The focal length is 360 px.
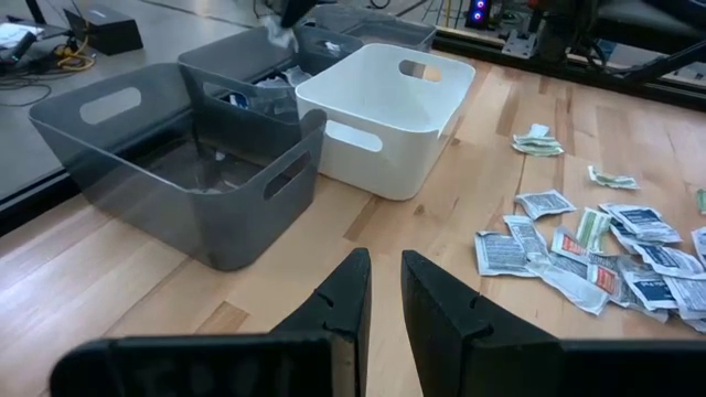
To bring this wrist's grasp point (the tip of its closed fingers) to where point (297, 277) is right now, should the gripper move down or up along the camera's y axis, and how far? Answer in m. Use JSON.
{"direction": "down", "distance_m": 0.040}

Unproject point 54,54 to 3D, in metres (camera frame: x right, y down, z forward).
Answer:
(-2.288, -1.120, 2.685)

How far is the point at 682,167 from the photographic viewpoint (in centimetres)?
45.1

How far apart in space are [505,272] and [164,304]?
0.265 meters

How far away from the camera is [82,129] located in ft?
1.022

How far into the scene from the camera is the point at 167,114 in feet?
1.239

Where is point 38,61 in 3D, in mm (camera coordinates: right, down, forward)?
(-2357, -1044, 2624)

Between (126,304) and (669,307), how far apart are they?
40.2cm

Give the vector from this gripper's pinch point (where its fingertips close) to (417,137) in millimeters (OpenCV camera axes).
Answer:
(42, -74, 194)

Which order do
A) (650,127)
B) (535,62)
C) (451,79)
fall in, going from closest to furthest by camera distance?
(451,79) → (650,127) → (535,62)

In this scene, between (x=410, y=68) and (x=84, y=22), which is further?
(x=84, y=22)

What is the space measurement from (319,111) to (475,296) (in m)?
0.273

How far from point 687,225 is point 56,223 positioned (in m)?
0.600

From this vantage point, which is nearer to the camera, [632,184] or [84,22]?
[632,184]

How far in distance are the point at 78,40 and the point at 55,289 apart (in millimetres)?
3459

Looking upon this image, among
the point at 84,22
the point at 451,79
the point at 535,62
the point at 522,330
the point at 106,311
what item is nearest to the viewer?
the point at 522,330

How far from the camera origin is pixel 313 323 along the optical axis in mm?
63

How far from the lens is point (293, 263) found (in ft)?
0.951

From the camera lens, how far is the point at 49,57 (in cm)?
267.6

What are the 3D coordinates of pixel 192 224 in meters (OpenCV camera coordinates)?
(-0.115, 0.016, 0.251)

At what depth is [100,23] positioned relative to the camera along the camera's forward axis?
2.634 meters

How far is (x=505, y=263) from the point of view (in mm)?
303

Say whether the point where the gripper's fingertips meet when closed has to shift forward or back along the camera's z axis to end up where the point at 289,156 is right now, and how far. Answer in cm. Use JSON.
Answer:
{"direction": "forward", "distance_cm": 15.9}

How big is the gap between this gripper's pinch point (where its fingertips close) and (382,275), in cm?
18.3

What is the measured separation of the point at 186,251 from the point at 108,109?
16.5 cm

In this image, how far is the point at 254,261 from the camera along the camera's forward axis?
0.941ft

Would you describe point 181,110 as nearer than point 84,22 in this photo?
Yes
